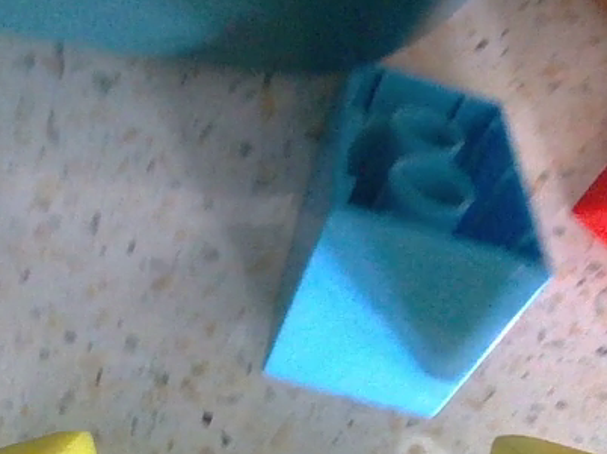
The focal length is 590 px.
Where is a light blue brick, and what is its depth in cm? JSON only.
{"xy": [405, 273], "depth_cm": 8.2}
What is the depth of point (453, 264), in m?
0.08
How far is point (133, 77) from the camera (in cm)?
11.2
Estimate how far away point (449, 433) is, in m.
0.12
